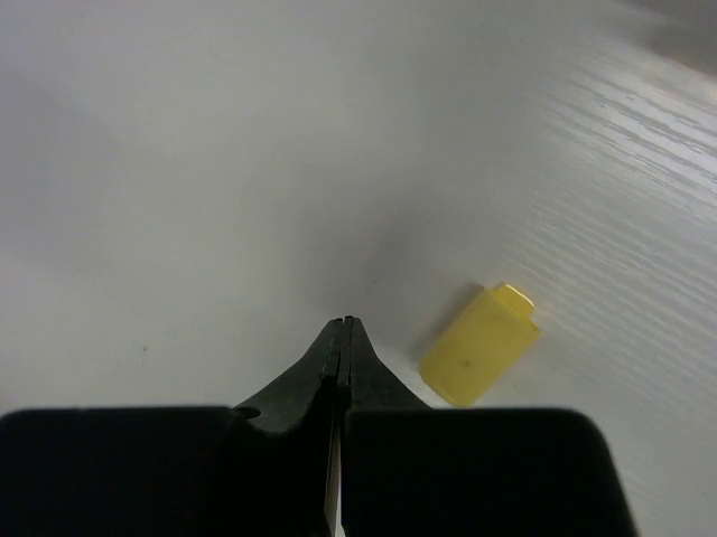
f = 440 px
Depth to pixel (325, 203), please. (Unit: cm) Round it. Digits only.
17

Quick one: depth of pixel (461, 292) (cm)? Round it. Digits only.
16

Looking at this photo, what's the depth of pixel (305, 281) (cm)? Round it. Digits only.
18

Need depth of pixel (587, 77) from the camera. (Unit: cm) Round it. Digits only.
14

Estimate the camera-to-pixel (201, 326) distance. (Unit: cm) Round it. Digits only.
20

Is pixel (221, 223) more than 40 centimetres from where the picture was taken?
no

